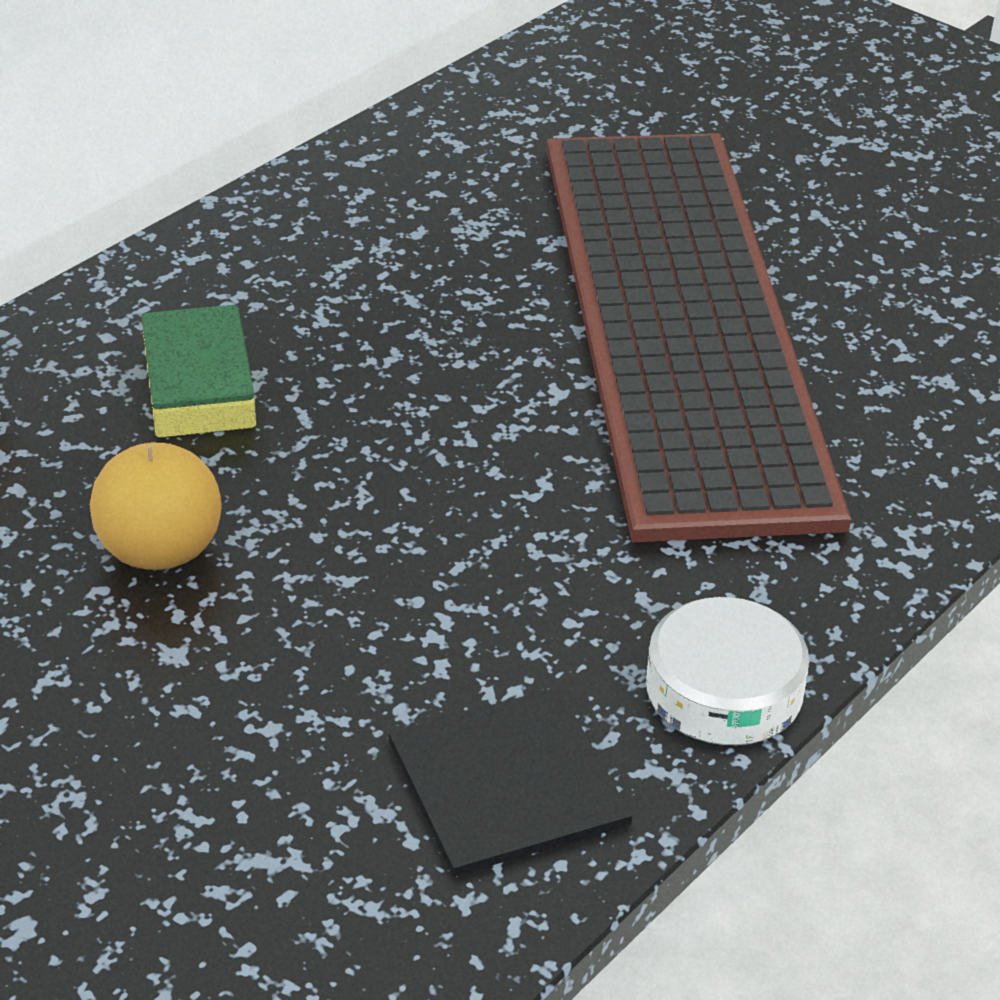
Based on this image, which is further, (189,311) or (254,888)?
(189,311)

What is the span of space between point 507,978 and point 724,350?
50.4 cm

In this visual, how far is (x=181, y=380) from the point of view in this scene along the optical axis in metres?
1.300

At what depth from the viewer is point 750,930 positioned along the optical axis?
204.3 centimetres

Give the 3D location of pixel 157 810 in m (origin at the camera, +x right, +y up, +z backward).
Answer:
(-0.175, -0.158, -1.076)

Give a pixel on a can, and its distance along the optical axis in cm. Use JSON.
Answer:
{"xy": [727, 671], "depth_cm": 111.2}

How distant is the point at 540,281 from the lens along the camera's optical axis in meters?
1.439

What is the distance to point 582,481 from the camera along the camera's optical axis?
128.1 centimetres

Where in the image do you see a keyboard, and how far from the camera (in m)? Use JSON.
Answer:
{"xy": [690, 344], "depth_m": 1.361}

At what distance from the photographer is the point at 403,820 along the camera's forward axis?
107.5 centimetres

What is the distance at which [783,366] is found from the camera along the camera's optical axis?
4.414 ft

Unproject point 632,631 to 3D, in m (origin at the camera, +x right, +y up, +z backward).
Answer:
(0.074, -0.074, -1.183)

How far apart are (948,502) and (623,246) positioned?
0.307 meters

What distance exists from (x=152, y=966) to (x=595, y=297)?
1.911 feet

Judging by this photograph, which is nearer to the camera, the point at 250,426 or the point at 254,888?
the point at 254,888

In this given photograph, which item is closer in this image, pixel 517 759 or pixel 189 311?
pixel 517 759

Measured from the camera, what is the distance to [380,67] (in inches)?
73.18

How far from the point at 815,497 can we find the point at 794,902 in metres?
0.918

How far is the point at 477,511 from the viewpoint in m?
1.257
